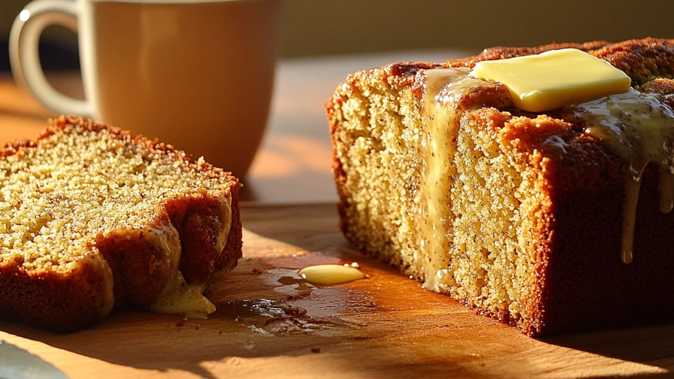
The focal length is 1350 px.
How far does the melted butter drip seen at (x=440, y=167) sit from the ceramic mug seen at (x=167, y=55) in centimetres?
Answer:
12.9
which of the melted butter drip seen at (x=440, y=167) and the ceramic mug does the camera see from farther away
Answer:
ceramic mug
Which is the longer object end to end, the melted butter drip seen at (x=440, y=167) or the pat of butter seen at (x=554, y=78)?
Answer:
melted butter drip
